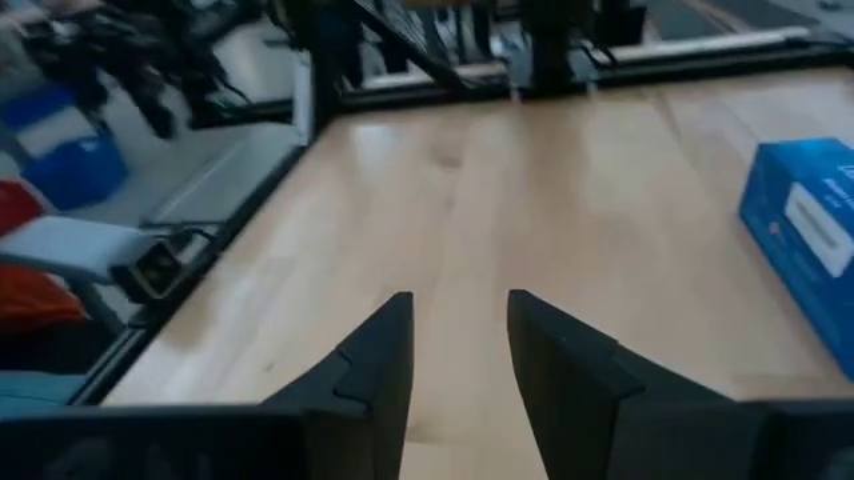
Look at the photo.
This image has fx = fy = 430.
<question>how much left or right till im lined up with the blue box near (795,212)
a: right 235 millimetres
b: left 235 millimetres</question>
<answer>a</answer>
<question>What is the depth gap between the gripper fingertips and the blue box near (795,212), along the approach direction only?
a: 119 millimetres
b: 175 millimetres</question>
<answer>b</answer>
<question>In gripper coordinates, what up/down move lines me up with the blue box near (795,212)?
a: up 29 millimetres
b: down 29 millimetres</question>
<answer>b</answer>
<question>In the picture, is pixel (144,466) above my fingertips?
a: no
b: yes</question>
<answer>a</answer>
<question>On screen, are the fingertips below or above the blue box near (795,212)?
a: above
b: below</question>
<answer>b</answer>
